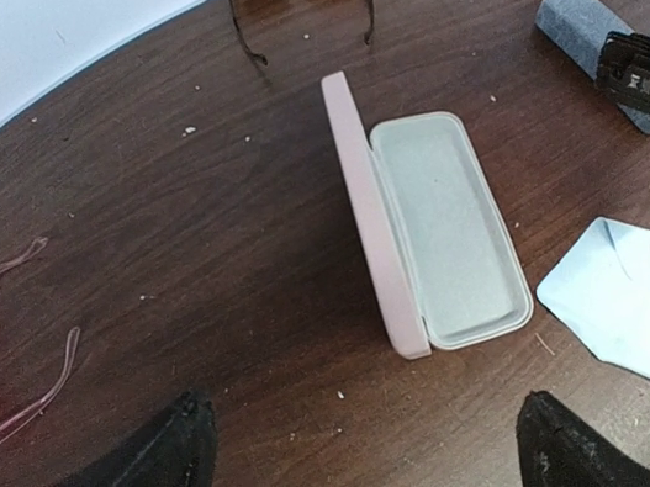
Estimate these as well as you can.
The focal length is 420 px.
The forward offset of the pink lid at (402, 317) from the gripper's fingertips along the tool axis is 7 centimeters.
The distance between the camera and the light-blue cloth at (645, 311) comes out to 24 centimeters.
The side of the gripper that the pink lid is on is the right.
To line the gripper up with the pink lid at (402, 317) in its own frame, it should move 2 centimeters to the right and 3 centimeters down.
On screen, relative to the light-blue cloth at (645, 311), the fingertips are lower.
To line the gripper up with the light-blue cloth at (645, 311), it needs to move 20 centimeters to the right.
